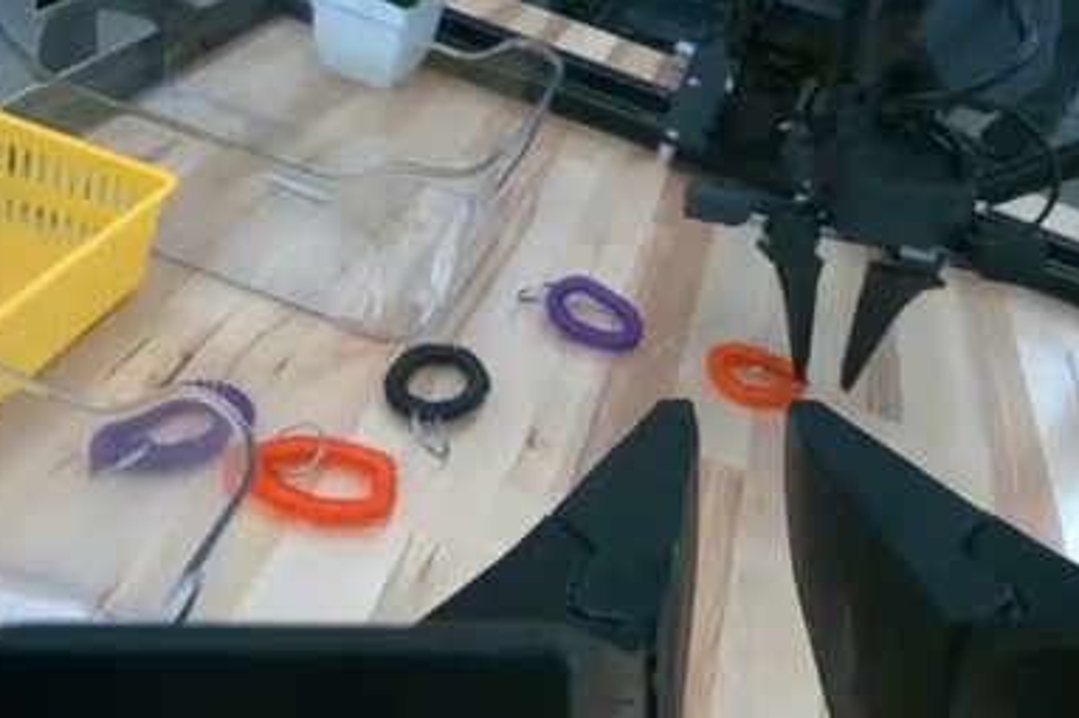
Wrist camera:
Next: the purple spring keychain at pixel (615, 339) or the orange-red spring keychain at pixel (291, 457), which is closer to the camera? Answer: The orange-red spring keychain is closer.
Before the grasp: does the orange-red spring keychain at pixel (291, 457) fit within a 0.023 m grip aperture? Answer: no
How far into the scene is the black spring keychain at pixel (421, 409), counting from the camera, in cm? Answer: 42.1 cm, roughly.
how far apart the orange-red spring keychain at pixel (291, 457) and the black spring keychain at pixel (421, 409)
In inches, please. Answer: They're about 2.4 in apart.
